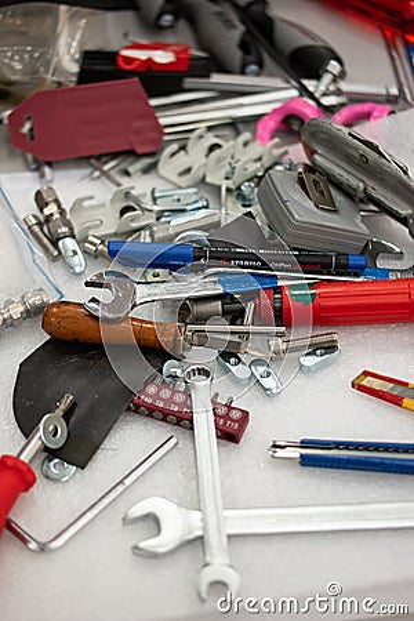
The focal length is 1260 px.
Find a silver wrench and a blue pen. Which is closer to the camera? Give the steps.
Silver wrench: at (209, 486), depth ≈ 59.4 cm
Blue pen: at (232, 257), depth ≈ 68.5 cm
Depths: 59.4 < 68.5
Closer to the camera: silver wrench
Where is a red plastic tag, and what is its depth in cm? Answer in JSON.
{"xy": [86, 122], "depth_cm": 77.2}
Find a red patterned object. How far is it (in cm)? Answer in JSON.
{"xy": [182, 410], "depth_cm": 61.9}
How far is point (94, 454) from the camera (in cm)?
61.1
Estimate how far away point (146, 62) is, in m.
0.81
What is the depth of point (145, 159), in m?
0.79
